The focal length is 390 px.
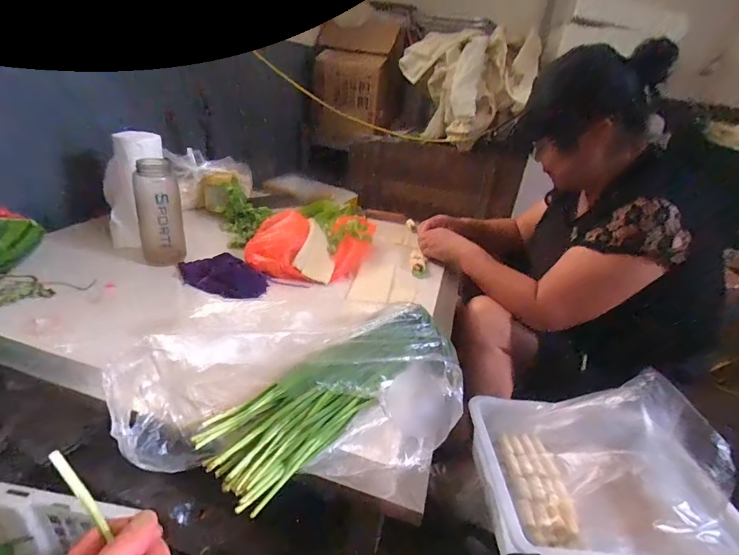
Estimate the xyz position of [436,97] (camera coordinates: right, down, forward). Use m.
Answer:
(0.260, -0.695, 1.491)

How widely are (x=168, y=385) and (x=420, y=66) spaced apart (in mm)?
1461

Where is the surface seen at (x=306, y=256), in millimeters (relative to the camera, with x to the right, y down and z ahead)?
(-122, -40, 754)

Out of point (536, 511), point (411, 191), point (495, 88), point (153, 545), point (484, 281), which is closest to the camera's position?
point (153, 545)

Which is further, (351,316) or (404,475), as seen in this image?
(351,316)

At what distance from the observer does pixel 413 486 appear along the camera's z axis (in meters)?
0.41

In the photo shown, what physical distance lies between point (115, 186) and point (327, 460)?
27.71 inches

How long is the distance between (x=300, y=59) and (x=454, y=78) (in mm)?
620

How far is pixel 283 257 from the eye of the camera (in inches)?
28.92

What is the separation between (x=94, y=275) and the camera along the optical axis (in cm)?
66.1

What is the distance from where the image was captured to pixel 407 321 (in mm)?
568

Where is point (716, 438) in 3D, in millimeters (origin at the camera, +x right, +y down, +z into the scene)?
(445, 206, 494)

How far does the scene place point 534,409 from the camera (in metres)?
0.69

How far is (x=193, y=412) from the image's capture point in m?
0.43

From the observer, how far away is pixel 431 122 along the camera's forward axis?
60.00 inches

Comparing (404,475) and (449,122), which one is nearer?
(404,475)

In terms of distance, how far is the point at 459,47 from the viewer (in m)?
1.41

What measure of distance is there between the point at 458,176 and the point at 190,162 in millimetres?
990

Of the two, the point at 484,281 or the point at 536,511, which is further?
the point at 484,281

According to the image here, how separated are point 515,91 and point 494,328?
1.02 meters

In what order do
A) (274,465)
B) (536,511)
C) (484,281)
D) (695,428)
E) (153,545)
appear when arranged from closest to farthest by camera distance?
(153,545) → (274,465) → (695,428) → (536,511) → (484,281)

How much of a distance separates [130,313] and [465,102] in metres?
1.27

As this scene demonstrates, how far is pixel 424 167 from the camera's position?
1555 mm
